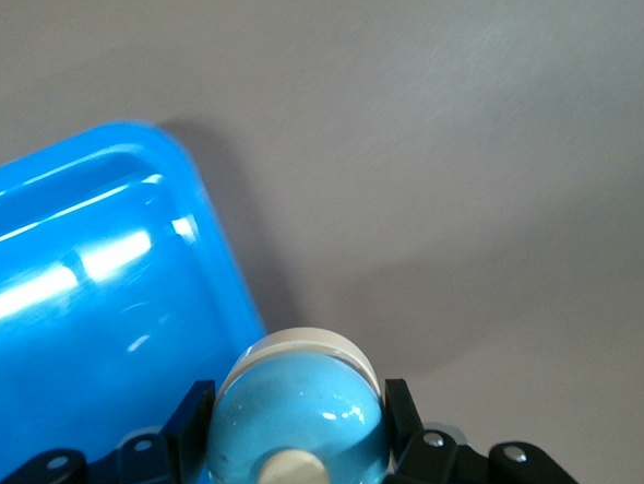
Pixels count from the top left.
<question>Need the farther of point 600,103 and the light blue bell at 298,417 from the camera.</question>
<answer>point 600,103</answer>
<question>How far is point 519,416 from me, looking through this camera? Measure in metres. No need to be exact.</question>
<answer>0.24 m</answer>
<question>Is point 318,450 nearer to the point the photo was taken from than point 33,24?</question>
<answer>yes</answer>
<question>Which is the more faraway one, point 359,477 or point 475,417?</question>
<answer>point 475,417</answer>
